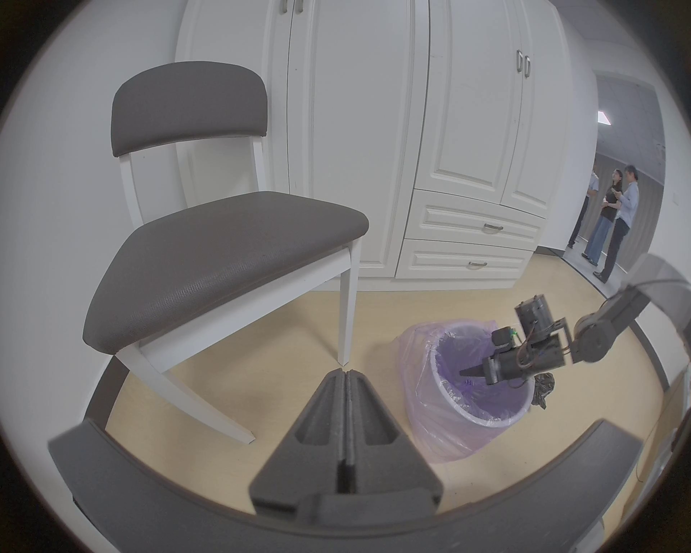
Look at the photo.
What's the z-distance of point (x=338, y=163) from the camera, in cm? 51 cm
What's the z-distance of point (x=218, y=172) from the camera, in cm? 48 cm
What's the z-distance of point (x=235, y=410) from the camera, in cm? 38 cm
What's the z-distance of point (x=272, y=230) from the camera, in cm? 22 cm
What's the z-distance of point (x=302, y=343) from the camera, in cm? 58 cm
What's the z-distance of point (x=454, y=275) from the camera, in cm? 78 cm
